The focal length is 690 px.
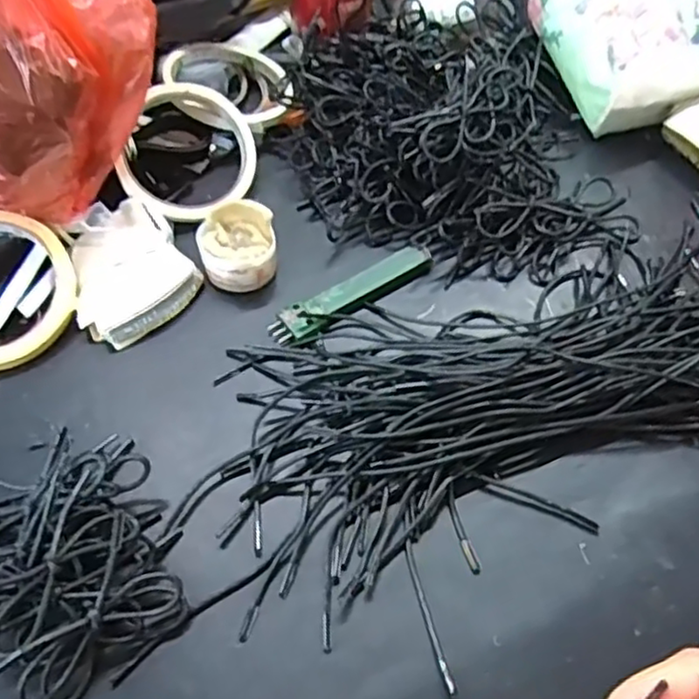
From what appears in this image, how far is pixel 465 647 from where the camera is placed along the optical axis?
300 mm

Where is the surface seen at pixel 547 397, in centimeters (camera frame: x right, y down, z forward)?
(10.1, 2.4, 35.2)

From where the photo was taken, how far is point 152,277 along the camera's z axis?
1.336 feet

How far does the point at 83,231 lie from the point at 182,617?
23.8 centimetres

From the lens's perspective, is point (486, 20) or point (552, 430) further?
point (486, 20)

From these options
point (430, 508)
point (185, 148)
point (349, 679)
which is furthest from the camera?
point (185, 148)

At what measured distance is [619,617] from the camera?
306 millimetres

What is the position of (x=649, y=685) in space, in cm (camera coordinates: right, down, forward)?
(9.5, 10.7, 21.8)

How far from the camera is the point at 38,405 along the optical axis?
375mm

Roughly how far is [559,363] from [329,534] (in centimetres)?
14.6

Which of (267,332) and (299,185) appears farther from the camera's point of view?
(299,185)

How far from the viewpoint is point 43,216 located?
406 millimetres

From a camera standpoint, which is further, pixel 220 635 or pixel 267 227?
pixel 267 227

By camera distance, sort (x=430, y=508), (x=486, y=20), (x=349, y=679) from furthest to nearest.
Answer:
1. (x=486, y=20)
2. (x=430, y=508)
3. (x=349, y=679)

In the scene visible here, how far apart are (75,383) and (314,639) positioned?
0.193 meters

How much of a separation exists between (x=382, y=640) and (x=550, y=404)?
0.465ft

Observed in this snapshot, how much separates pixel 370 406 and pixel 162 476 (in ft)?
0.363

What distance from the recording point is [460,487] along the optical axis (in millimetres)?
347

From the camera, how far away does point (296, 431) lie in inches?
14.19

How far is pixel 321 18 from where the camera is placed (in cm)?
51.7

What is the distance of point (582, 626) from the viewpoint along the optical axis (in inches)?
11.97

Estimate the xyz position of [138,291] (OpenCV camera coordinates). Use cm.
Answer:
(-12.3, -3.4, 40.2)

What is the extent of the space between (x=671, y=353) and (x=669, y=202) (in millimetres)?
154
